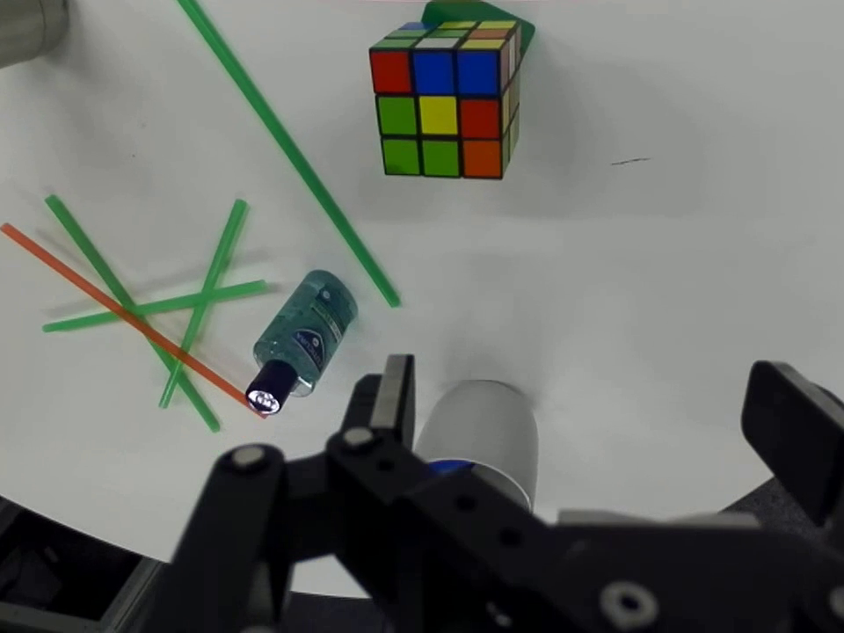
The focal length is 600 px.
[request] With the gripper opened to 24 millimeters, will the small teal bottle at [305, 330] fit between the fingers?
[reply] nope
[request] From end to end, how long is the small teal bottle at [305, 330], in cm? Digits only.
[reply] 11.5
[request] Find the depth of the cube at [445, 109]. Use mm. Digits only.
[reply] 245
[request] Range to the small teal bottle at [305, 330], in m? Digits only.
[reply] 0.403
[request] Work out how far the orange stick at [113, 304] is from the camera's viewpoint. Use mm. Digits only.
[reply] 491
